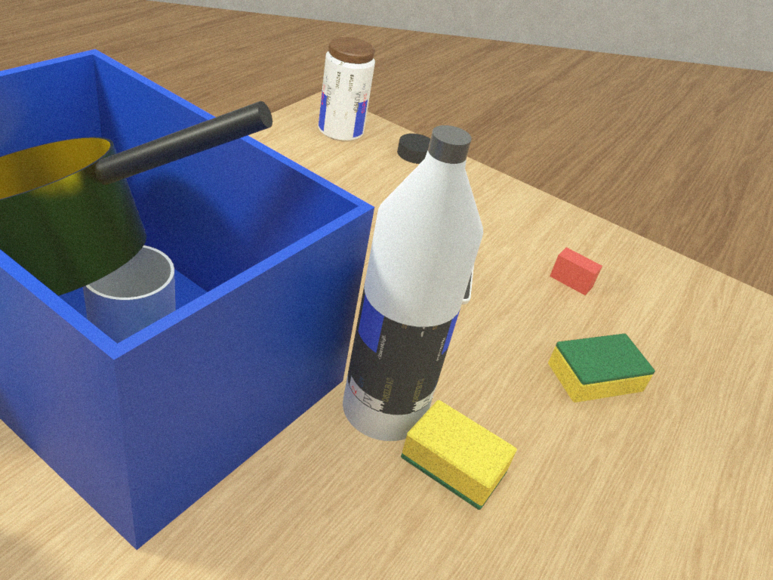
is the camera less than 63 centimetres away from the block near <575, 271> -> no
Does the sponge near <458, 453> appear deeper in the image than the cap near <413, 147>? -> no
Where along the depth axis is the jar near <346, 88>, counting from the camera? -> 107.1 centimetres
Based on this photo, what's the distance between the cap near <413, 147> and the block near <575, 271>? -> 34.7 centimetres
